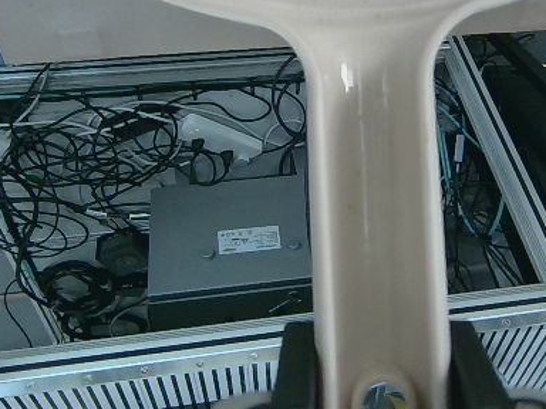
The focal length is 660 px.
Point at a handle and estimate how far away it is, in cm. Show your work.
Pixel: (380, 315)
Edges: (313, 248), (442, 241)
Size in pixels = sqrt((442 - 313)^2 + (248 - 241)^2) = 129 px
True size ≈ 2.8 cm
Distance = focal length * true size / size in pixels = 660 * 2.8 / 129 = 14.3 cm
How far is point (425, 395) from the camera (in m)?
0.138
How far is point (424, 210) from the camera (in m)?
0.143
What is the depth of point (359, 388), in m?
0.141
